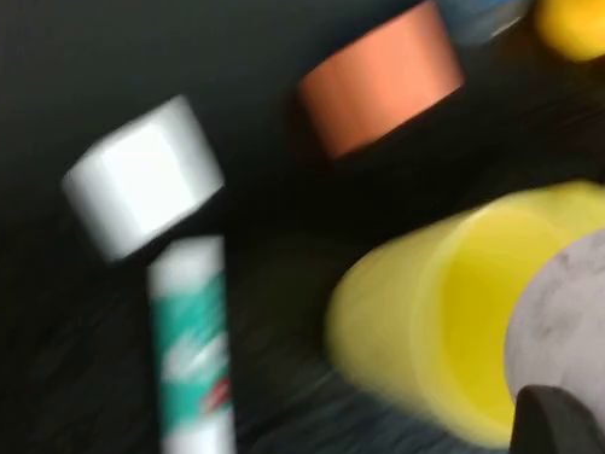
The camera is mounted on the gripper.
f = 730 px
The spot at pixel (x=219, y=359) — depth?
~29.2 centimetres
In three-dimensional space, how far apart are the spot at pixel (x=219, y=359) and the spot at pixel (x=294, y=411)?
~4.1 centimetres
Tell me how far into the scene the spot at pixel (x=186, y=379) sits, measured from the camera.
~27.4 centimetres
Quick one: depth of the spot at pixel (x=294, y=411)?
~30.5 centimetres
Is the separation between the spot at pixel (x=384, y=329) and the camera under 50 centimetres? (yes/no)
yes
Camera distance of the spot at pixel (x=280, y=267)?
~31.4 centimetres
